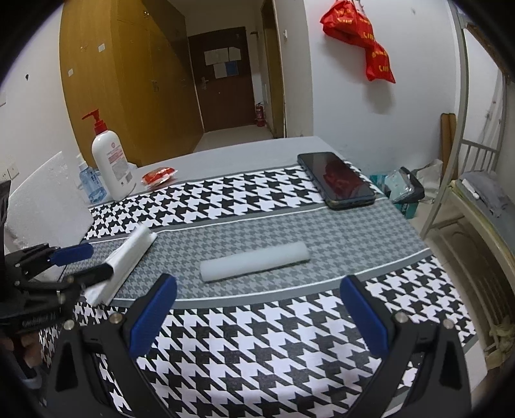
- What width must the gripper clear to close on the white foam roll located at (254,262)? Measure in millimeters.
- 23 mm
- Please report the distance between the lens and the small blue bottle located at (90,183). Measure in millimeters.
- 335 mm
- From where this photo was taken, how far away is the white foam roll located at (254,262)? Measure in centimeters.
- 18.6 cm
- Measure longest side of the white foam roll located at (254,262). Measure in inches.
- 4.3 in
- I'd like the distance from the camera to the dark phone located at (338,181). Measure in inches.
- 10.8 in
